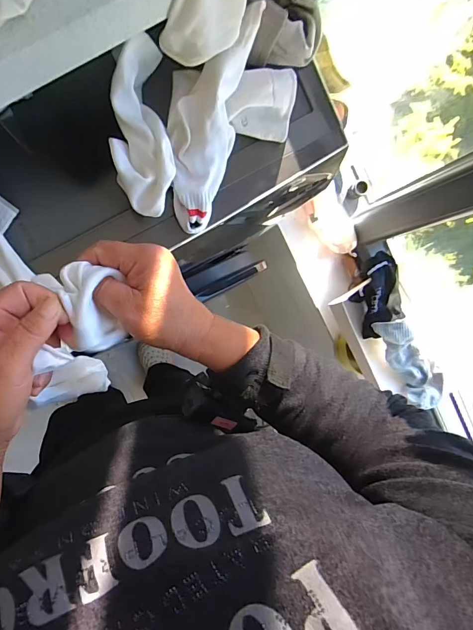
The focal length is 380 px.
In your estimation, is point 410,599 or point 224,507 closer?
point 410,599

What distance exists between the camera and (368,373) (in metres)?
0.798

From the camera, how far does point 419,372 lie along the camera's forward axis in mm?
812

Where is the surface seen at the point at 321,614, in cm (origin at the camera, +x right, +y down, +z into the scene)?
(3.6, 13.0, 15.4)

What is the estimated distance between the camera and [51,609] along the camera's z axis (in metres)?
0.164

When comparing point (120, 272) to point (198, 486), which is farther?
point (120, 272)

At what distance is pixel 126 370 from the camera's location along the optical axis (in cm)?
121.5

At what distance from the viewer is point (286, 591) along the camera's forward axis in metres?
0.164

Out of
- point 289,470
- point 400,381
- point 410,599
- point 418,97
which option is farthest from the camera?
point 400,381

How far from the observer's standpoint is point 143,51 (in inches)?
14.52

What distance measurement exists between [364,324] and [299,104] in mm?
472

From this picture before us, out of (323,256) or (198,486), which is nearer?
(198,486)

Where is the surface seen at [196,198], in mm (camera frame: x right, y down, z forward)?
(-47, -120, 414)

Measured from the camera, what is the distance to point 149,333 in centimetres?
28.4

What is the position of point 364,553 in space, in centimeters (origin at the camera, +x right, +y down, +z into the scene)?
(5.8, 11.3, 17.3)

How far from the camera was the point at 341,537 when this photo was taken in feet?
0.588

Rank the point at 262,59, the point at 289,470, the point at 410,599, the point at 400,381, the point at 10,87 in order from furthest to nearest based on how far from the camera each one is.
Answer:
the point at 400,381 → the point at 262,59 → the point at 10,87 → the point at 289,470 → the point at 410,599

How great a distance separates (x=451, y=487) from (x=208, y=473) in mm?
146

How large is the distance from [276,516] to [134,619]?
8.9cm

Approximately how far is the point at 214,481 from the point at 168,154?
317 mm

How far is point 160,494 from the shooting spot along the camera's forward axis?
0.738 ft

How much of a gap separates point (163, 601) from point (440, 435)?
0.745ft

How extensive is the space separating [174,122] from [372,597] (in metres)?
0.412
